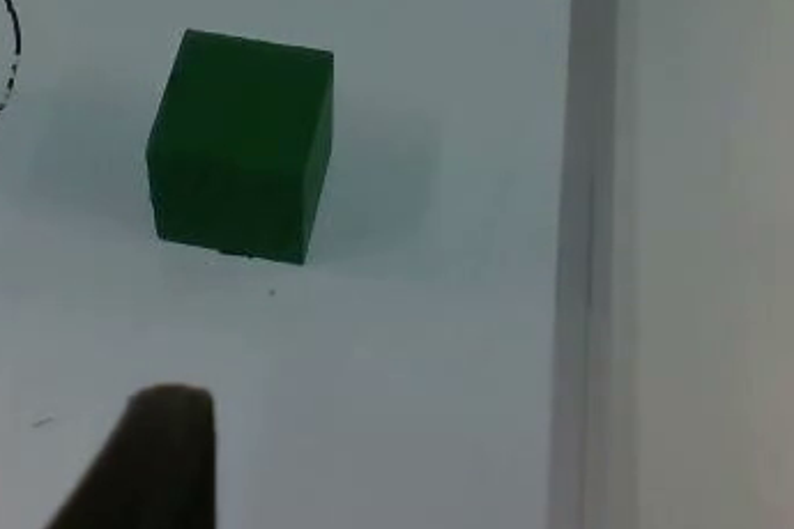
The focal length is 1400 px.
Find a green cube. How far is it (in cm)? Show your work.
Pixel: (245, 120)
Edge pixels: (222, 252), (256, 41)
Apparent size = sqrt((256 - 222)^2 + (252 - 41)^2) = 214 px
True size: about 6.7 cm
Distance = focal length * true size / apparent size = 1400 * 6.7 / 214 = 43.8 cm
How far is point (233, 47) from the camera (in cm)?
43.1
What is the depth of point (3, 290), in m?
0.434
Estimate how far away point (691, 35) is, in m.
0.500
